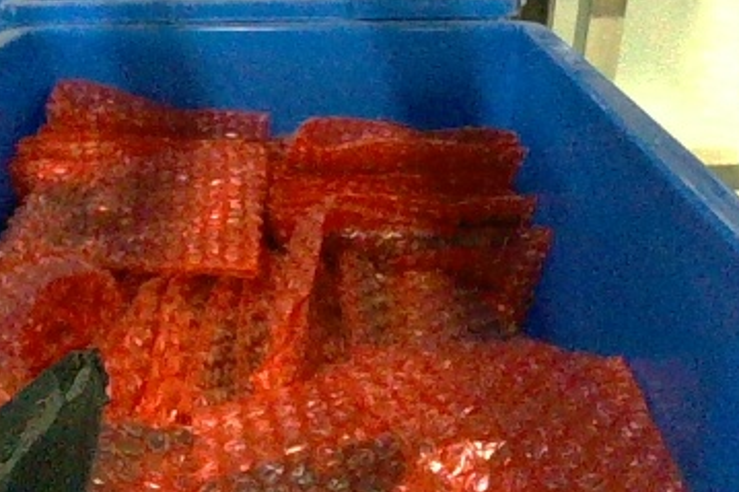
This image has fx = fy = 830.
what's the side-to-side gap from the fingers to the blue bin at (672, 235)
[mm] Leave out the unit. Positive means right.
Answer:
98
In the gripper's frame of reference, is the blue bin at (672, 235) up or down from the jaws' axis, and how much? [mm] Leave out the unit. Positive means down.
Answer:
89
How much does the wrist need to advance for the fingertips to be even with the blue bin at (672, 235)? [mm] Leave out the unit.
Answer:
165
